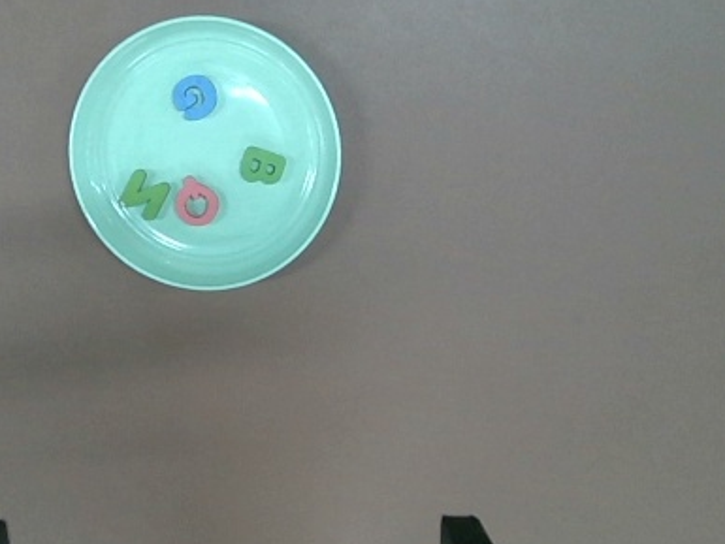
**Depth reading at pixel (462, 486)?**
24.6 inches

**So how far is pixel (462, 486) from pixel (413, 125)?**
11.9 inches

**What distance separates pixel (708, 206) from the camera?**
22.9 inches

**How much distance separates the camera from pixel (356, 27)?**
20.8 inches

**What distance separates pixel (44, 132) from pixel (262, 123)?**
6.6 inches

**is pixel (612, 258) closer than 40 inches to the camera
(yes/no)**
yes

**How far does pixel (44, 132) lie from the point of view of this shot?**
20.7 inches

